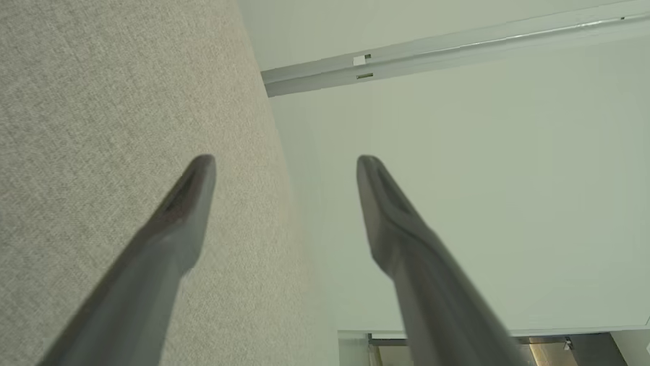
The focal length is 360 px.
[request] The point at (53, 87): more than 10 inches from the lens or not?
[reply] no
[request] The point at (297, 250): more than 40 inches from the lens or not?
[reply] no
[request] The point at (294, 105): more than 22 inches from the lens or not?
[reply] yes
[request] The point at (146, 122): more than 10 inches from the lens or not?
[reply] no
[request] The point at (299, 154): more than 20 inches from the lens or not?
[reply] yes
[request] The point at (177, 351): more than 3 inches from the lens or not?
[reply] yes
